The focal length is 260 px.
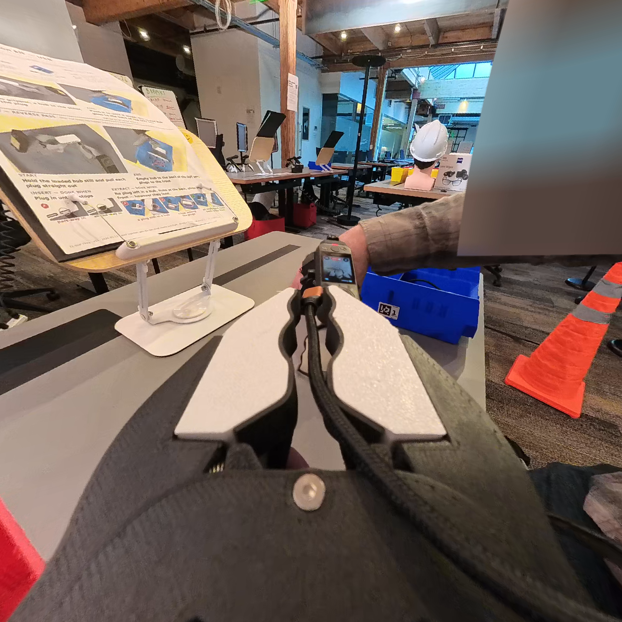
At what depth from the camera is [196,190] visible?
0.47 meters

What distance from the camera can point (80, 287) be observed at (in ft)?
6.52

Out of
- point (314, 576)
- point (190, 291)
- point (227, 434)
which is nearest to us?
point (314, 576)

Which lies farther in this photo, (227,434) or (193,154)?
(193,154)

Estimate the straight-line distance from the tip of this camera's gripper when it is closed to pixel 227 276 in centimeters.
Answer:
59.6

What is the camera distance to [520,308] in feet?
6.70

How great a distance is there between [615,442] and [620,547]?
5.033ft

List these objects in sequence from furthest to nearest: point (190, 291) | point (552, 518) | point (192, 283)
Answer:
1. point (192, 283)
2. point (190, 291)
3. point (552, 518)

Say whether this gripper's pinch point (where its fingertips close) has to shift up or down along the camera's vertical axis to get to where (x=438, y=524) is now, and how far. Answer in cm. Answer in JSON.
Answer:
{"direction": "down", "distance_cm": 4.7}

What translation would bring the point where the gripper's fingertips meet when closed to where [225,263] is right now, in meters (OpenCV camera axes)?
(-0.251, -0.130, 0.624)

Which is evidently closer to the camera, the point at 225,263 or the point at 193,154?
the point at 193,154

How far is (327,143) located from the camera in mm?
3462

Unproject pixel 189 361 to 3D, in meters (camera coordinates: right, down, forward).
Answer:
(-0.039, 0.016, 0.083)

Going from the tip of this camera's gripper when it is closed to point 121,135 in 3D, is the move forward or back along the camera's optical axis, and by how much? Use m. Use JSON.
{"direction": "forward", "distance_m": 0.270}

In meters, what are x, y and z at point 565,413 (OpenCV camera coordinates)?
(1.190, 0.479, 1.218)

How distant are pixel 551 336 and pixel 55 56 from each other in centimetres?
559.9

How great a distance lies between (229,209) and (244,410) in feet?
1.68

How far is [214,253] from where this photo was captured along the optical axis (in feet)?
1.71

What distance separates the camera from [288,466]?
0.940 feet

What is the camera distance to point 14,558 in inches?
6.83

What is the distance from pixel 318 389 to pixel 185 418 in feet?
0.12

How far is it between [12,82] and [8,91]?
0.03 metres

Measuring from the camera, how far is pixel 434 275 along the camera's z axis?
62.2 cm

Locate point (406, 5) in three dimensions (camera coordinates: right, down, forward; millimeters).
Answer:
(1173, -3741, 3197)

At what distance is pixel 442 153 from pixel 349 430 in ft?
6.71

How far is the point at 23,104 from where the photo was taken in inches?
13.39
